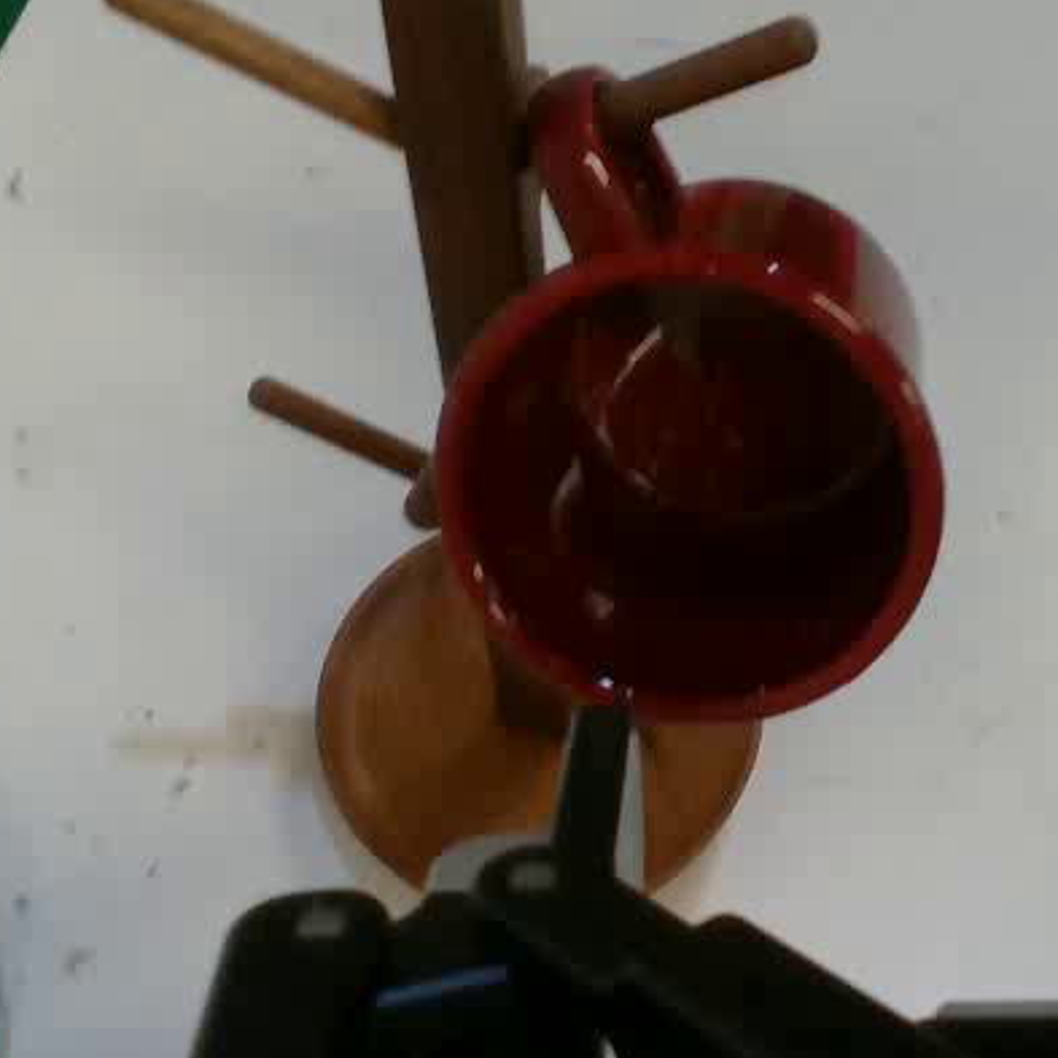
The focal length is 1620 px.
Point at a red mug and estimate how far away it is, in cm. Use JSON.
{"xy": [690, 488], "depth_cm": 39.4}
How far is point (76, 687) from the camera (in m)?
0.554
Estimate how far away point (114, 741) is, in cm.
54.4
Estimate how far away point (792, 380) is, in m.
0.379
